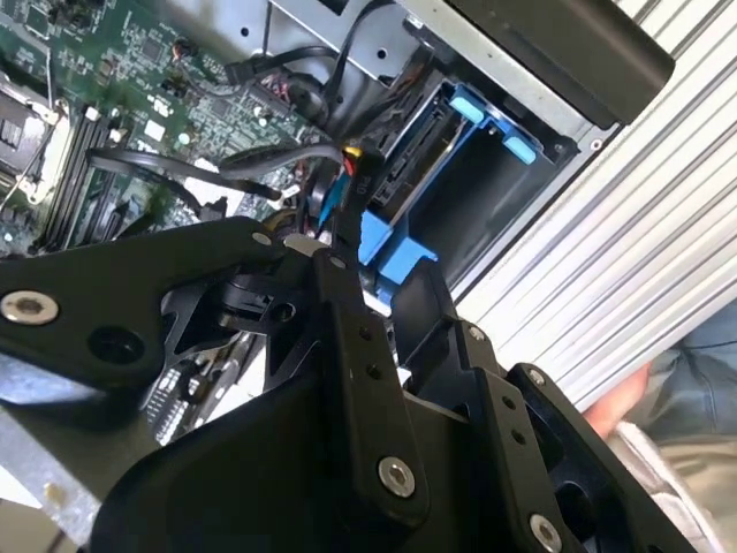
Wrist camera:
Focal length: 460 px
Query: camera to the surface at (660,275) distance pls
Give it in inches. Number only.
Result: 16.3
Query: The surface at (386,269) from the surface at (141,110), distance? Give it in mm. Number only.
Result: 242
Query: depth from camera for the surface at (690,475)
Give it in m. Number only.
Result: 0.634
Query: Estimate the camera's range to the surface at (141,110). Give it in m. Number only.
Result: 0.347
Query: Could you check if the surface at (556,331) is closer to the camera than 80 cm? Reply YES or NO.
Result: YES
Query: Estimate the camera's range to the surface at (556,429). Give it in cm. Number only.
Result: 10.2
